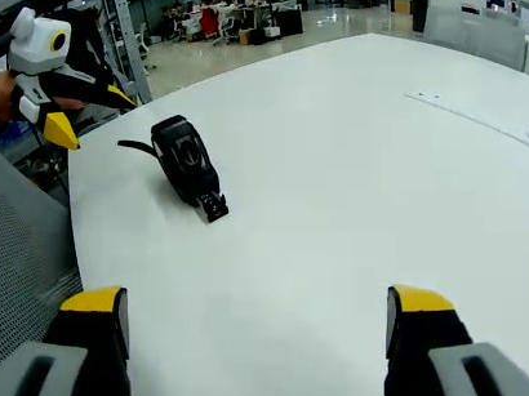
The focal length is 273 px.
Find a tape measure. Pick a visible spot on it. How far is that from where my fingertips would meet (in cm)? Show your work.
Where the fingertips would meet: at (266, 287), depth ≈ 12.5 cm
Tape measure: at (186, 154), depth ≈ 26.9 cm
Ahead = object depth - fingertip depth = 26.9 - 12.5 = 14.4 cm
Right of the fingertips ≈ -7.7 cm
Down from the fingertips ≈ -7.1 cm
Total distance = √(ahead² + right² + down²) = √(14.4² + (-7.7)² + (-7.1)²) = 17.8 cm
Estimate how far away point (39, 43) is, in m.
0.212
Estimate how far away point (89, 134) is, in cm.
52.6
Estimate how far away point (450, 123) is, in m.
0.354
